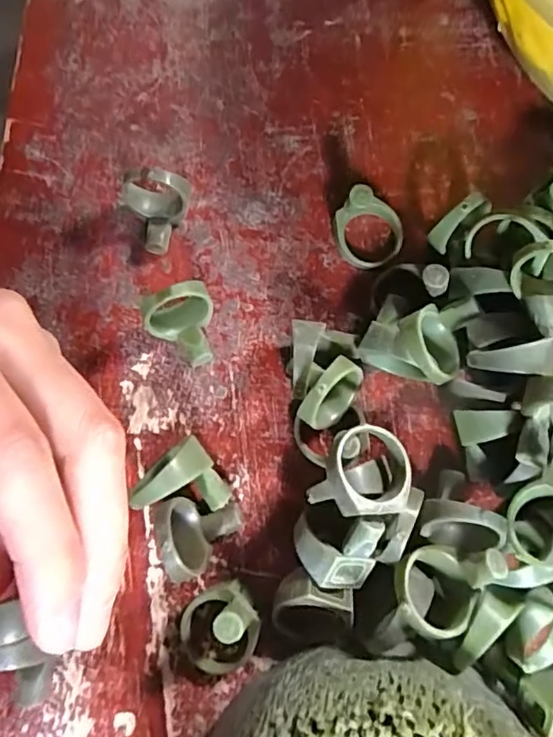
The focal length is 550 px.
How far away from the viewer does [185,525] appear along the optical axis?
0.596ft

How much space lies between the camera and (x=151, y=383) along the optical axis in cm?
19.9

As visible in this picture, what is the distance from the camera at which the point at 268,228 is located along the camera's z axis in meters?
0.206

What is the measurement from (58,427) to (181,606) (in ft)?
0.263

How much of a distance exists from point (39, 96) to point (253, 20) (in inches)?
3.77

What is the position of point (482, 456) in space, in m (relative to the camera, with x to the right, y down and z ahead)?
(0.066, 0.026, 0.173)

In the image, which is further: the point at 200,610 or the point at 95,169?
the point at 95,169

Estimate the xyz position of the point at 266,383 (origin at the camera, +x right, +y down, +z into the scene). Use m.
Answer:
(-0.003, 0.003, 0.195)

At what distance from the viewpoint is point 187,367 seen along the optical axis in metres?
0.199

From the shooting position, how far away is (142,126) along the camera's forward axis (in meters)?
0.218

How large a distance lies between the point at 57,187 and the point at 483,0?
0.193m

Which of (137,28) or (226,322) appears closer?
(226,322)

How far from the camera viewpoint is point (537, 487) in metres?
0.156

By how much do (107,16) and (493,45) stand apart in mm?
166

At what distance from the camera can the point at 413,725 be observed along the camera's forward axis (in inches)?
5.37

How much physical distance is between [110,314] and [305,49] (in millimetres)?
138

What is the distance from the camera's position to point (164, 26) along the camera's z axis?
8.88 inches

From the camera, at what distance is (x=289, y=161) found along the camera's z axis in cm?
21.0

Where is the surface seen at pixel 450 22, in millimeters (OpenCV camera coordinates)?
(74, -148, 214)

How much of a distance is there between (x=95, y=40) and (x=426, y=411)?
8.10 inches

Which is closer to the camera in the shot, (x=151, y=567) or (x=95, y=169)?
(x=151, y=567)
